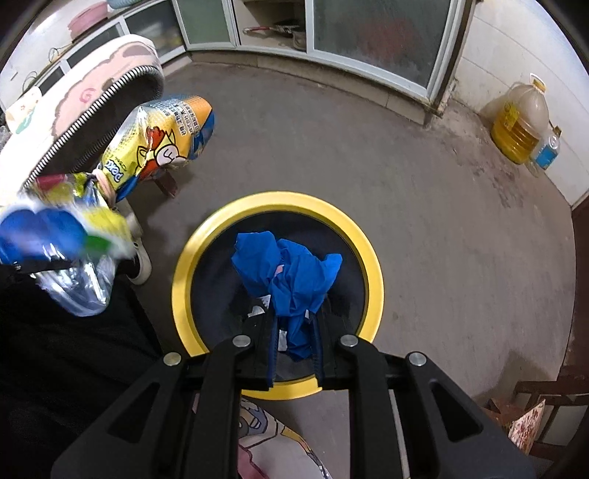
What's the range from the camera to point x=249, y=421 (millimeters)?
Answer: Around 294 mm.
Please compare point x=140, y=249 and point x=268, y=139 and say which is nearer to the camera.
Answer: Point x=140, y=249.
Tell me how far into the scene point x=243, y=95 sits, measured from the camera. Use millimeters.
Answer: Around 906 mm.
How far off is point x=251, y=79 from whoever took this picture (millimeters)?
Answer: Around 984 mm.
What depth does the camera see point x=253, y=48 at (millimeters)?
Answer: Around 926 mm.
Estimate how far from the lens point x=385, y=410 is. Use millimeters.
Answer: Around 47 mm.
